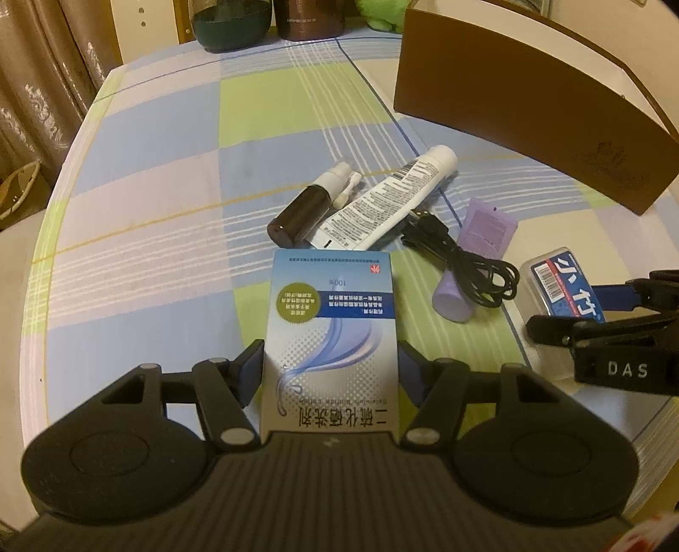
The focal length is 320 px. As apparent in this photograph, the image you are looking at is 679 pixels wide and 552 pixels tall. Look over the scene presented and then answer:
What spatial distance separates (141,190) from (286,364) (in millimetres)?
216

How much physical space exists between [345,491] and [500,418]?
4.0 cm

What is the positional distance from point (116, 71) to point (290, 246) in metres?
0.511

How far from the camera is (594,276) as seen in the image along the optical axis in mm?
206

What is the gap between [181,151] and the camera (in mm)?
265

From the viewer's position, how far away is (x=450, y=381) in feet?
0.279

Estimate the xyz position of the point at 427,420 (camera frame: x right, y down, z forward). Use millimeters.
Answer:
(23, 35, 66)

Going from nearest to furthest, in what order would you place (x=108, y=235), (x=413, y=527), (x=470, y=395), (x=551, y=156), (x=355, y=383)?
(x=413, y=527), (x=470, y=395), (x=355, y=383), (x=108, y=235), (x=551, y=156)

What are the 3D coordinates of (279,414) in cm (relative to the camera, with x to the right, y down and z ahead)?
(-2.2, 6.2, 12.5)

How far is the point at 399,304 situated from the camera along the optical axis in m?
0.198

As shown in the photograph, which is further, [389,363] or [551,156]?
[551,156]

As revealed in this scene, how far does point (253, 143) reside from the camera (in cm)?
26.9

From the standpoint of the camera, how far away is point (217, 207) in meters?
0.233

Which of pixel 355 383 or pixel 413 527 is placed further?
pixel 355 383

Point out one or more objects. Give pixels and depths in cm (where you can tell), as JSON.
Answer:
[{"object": "tabletop", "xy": [170, 204], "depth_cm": 23.4}, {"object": "blue-and-white carton", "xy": [331, 336], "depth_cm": 14.2}, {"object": "dark spray bottle", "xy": [306, 208], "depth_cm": 20.7}, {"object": "loose black cable", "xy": [463, 263]}, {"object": "white tube", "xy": [395, 195], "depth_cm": 22.7}, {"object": "purple tube", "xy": [480, 251]}]

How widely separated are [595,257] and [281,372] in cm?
28.2

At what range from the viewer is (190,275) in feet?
0.671

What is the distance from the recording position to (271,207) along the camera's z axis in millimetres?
233
